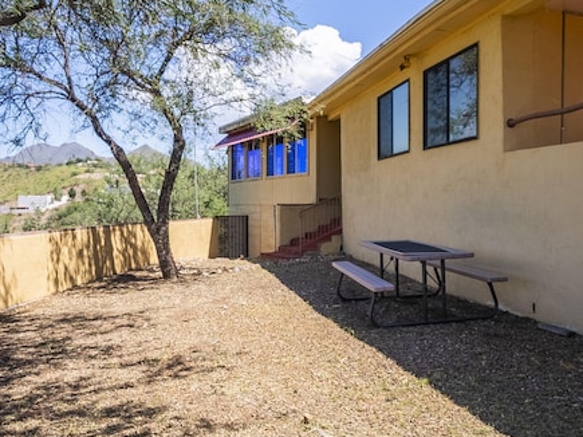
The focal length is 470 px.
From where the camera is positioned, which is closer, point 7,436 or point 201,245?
point 7,436

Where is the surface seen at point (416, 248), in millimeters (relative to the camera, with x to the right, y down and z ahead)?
(1629, 392, 6171)

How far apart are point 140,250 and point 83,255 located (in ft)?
7.98

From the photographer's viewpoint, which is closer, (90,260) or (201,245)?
(90,260)

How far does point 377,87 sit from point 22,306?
806 centimetres

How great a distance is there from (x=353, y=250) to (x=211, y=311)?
18.4 ft

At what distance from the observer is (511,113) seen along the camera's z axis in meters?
6.01

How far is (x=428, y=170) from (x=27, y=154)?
7.95 meters

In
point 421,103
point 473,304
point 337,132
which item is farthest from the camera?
point 337,132

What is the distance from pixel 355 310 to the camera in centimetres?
649

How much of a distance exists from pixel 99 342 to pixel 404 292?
4.55 metres

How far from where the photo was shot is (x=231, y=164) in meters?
20.1

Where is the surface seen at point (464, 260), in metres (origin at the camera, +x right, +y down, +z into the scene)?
(2.59, 0.63, 7.08)

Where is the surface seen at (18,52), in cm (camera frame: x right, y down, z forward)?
(-496, -300, 836)

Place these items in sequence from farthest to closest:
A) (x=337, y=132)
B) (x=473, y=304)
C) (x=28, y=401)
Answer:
(x=337, y=132), (x=473, y=304), (x=28, y=401)

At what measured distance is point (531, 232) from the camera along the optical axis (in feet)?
18.2

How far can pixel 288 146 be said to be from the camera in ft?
50.7

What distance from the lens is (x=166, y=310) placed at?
7.22m

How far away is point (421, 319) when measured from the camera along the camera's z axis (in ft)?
19.3

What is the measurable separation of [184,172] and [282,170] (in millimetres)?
15378

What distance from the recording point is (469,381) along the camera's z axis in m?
3.90

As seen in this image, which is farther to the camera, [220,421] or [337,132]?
[337,132]

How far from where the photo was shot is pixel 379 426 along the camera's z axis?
10.4ft
